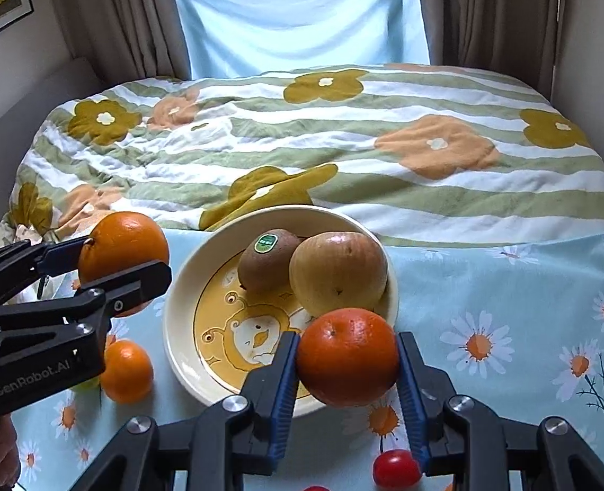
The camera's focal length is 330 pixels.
- Depth of the smaller orange at <348, 357> from the viewer?
- Approximately 3.7 inches.
- the bowl at <184, 280> vs point <516, 384>, which is further away
- The bowl at <184, 280> is further.
- How far back from the lens is the kiwi at <267, 259>?
- 10.7 inches from the camera.
- How far is the bowl at <184, 280> from the smaller orange at <348, 357>?
- Around 9.1 inches.
